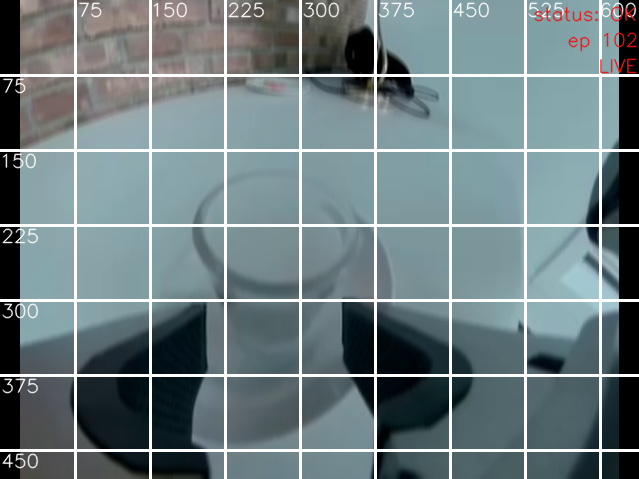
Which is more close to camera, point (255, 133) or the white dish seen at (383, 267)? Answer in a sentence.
Looking at point (255, 133) and the white dish seen at (383, 267), what sits nearer the lens is the white dish seen at (383, 267).
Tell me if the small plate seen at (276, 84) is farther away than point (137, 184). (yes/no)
Yes
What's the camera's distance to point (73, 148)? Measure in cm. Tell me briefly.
Point (73, 148) is at a depth of 18.4 centimetres.
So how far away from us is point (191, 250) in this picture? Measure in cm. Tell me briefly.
The camera is separated from point (191, 250) by 14.8 centimetres.
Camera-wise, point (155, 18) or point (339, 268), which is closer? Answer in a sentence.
Point (155, 18) and point (339, 268) differ in depth, and the closer of them is point (339, 268).
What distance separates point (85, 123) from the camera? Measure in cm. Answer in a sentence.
From where the picture was taken, point (85, 123) is about 22.6 centimetres away.
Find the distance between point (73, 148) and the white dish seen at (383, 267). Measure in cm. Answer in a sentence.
The Euclidean distance from point (73, 148) to the white dish seen at (383, 267) measures 41.0 centimetres.
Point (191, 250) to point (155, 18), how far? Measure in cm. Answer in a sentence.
Point (155, 18) lies at a distance from point (191, 250) of about 42.2 centimetres.
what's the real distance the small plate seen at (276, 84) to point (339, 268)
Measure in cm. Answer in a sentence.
The straight-line distance between the small plate seen at (276, 84) and point (339, 268) is 47.0 centimetres.
